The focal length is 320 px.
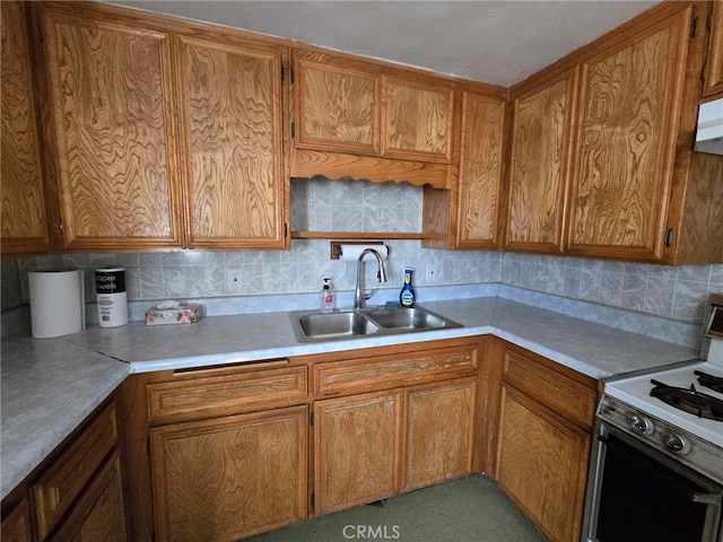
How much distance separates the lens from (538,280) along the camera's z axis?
6.91ft

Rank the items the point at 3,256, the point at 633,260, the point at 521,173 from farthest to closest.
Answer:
1. the point at 521,173
2. the point at 633,260
3. the point at 3,256

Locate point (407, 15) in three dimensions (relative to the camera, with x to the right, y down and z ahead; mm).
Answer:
(184, -1029, 1277)

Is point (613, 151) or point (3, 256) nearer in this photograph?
point (3, 256)

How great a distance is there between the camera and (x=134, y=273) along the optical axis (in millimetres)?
1648

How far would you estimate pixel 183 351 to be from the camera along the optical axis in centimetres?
126

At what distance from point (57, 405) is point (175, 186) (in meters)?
0.91

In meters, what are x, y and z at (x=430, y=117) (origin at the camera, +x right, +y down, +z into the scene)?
(0.38, -0.84, 1.74)

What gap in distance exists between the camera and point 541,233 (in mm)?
1723

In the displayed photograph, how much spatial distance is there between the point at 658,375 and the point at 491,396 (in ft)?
2.44

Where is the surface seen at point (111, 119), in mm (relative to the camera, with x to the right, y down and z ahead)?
(-1010, -613, 1281)

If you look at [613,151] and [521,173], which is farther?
[521,173]

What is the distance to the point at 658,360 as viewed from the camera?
4.15 ft

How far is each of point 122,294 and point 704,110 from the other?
245 centimetres

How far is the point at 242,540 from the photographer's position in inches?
57.6

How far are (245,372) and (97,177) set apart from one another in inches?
39.3

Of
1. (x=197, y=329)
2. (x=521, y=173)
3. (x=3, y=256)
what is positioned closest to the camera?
(x=3, y=256)

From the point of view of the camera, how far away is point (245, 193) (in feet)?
4.85

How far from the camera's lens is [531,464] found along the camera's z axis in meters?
1.49

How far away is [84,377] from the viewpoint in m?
1.02

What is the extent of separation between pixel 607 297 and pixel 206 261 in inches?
86.0

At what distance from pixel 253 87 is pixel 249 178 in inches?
15.9

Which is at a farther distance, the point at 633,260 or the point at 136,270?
the point at 136,270
